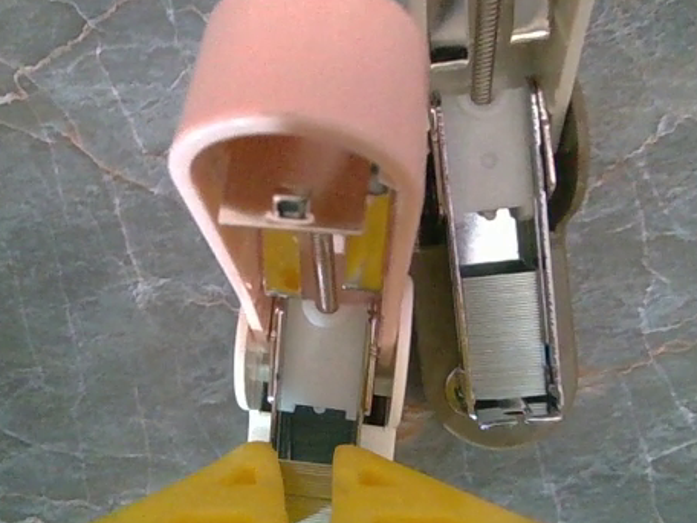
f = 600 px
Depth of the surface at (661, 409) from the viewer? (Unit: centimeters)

roughly 11.5 centimeters

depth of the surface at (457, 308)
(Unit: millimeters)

roughly 99 millimeters

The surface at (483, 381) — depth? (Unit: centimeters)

roughly 10.0 centimeters

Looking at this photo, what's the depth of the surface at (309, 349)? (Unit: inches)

roughly 3.8 inches

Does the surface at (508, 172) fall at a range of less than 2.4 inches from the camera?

no

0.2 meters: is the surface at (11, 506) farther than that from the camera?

no

